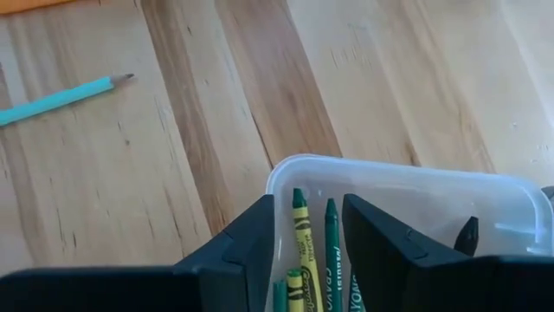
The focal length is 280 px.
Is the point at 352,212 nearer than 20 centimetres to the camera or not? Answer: yes
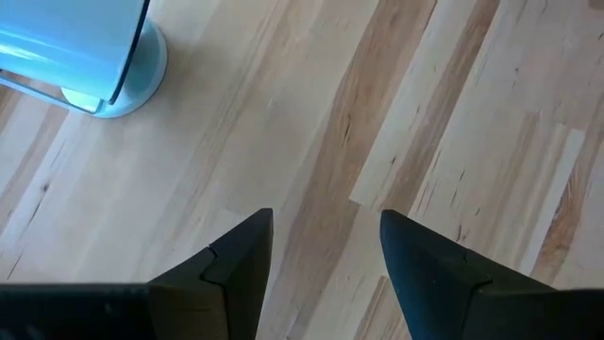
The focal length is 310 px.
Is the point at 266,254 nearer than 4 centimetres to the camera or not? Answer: no
